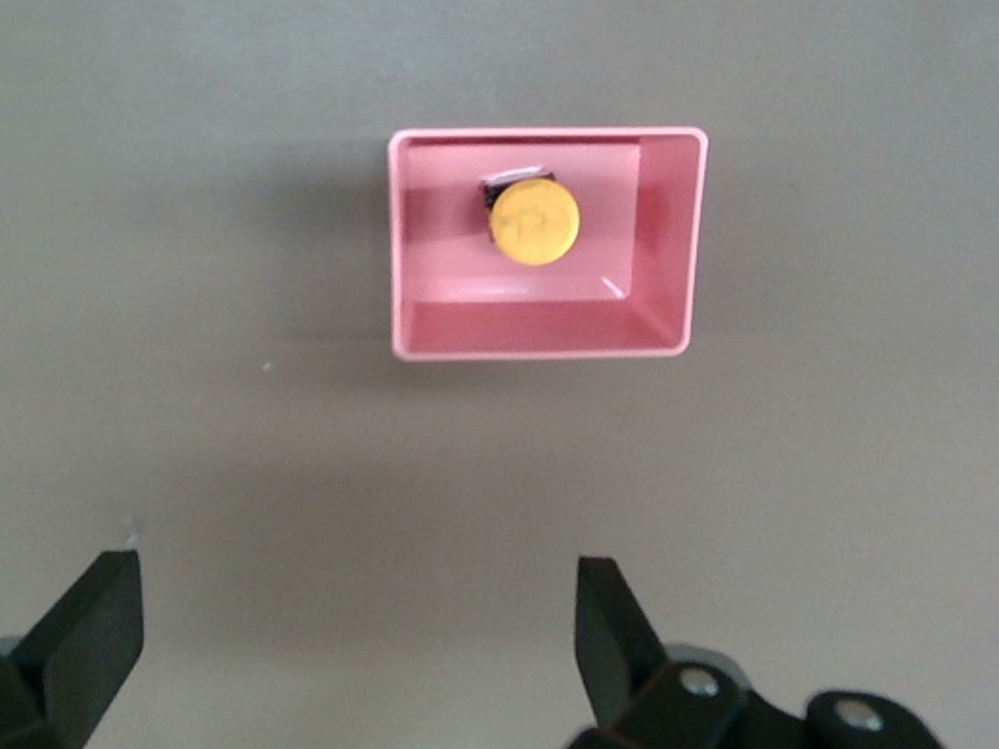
How wide does the yellow button measure? -> 3.9 centimetres
If I drew a straight line from the pink tray near (615, 297) to the yellow button near (534, 215), how long would it be? -> 12.0 centimetres
